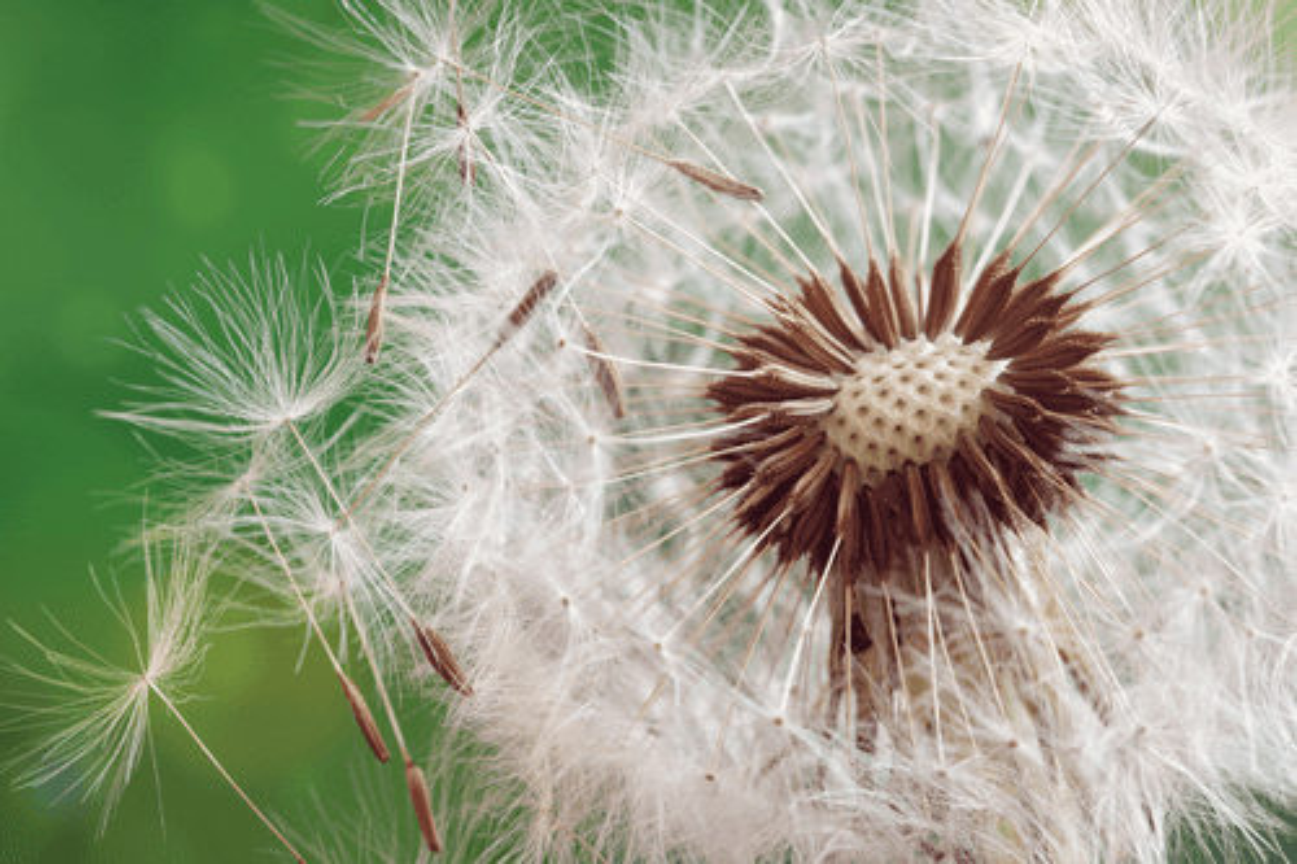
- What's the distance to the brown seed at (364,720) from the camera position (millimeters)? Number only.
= 66
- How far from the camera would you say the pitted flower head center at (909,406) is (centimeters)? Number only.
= 6.6
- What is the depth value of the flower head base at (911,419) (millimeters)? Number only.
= 65
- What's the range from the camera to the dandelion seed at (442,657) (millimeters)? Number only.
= 68
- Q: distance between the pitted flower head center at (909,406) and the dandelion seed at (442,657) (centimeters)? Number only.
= 2.0
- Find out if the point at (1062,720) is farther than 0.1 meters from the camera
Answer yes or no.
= No
